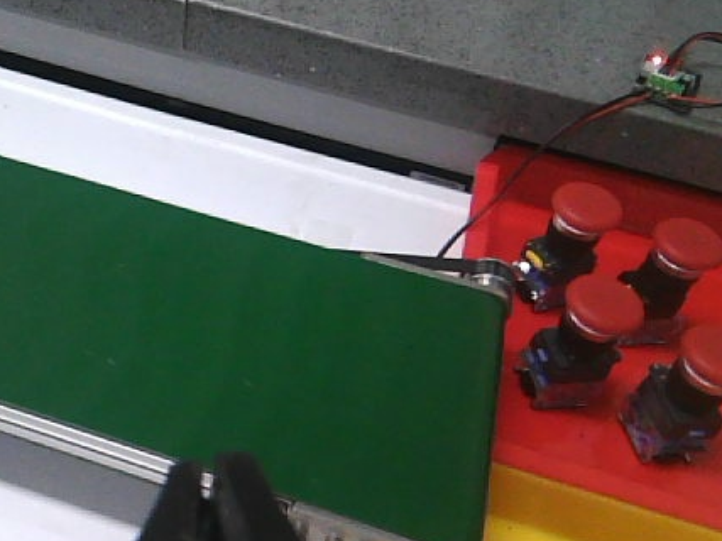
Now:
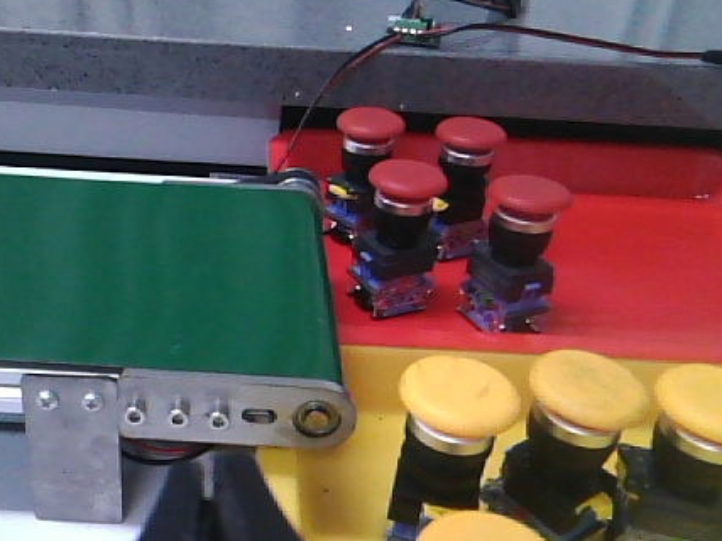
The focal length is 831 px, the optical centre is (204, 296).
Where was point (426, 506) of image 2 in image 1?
out of view
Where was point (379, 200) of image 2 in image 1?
[568, 313]
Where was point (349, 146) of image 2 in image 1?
[558, 223]
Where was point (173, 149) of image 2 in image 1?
[380, 142]
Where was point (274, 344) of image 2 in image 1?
[428, 501]
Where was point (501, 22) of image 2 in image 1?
out of view
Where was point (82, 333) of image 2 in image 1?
[265, 449]
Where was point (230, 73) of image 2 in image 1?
[458, 96]
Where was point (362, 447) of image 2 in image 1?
out of view
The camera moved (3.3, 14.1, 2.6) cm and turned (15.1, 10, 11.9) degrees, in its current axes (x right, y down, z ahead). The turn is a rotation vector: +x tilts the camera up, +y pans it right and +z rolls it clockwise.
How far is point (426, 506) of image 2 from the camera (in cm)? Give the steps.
Match in image 1: out of view, so can't triangulate
Depth by eye ~ 28.1 cm
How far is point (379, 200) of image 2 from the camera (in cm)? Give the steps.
Match in image 1: (568, 313)
Lens distortion: small
Without the rotation = (568, 313) rotated by (-15.1, -10, -11.9) degrees = (432, 470)
Parallax in y = 470 - 200 = 270 px
Pixels from centre = 470 - 296 = 174 px
Depth = (focal length * move down - pixels from centre * move ahead) / parallax = (831 * 14.1 - 174 * 2.6) / 270 = (11717.1 - 452.4) / 270 = 11264.7 / 270 = 41.7 cm
